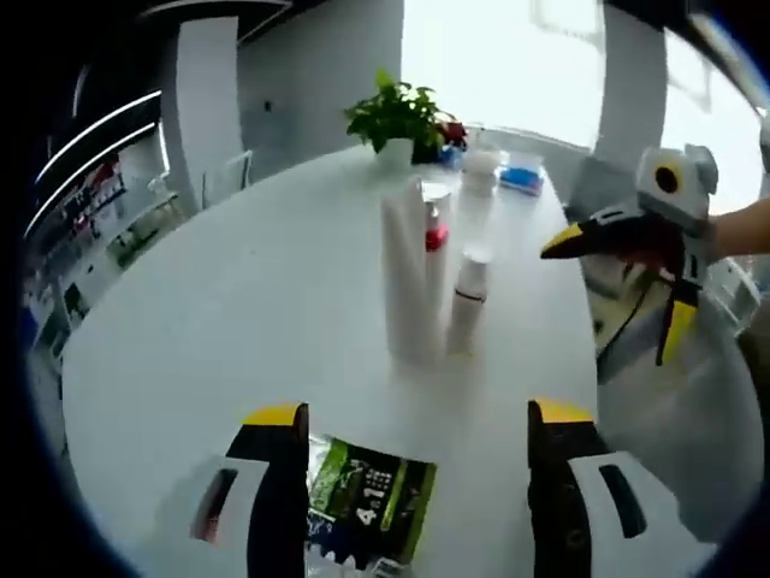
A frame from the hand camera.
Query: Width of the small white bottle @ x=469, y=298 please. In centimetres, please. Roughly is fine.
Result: 3
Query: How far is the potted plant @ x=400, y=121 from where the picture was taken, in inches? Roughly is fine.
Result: 28
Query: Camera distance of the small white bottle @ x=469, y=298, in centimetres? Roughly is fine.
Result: 23
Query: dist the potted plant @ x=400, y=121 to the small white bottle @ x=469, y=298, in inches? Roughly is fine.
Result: 30
